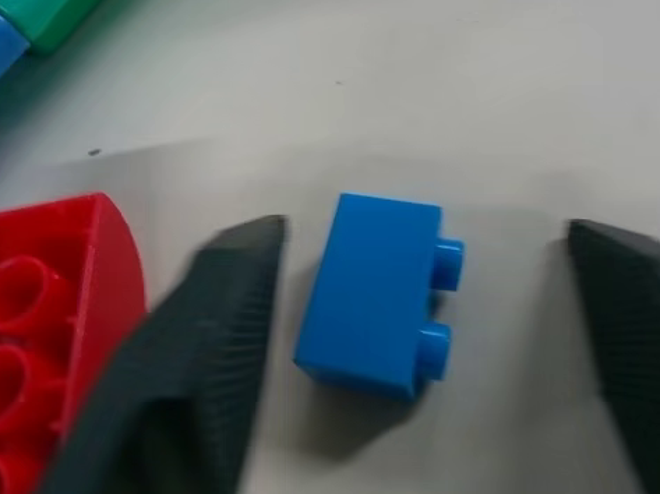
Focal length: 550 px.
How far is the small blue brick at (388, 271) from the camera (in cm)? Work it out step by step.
Actual span ≈ 3.5 cm
Opposite edges: (364, 387), (404, 200)
Apparent span = √((404 − 364)² + (387 − 200)²) = 191 px
Distance = focal length × actual span / apparent span = 550 × 3.5 / 191 = 10.1 cm
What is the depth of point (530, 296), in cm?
10.5
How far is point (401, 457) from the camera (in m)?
0.095
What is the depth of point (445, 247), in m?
0.102
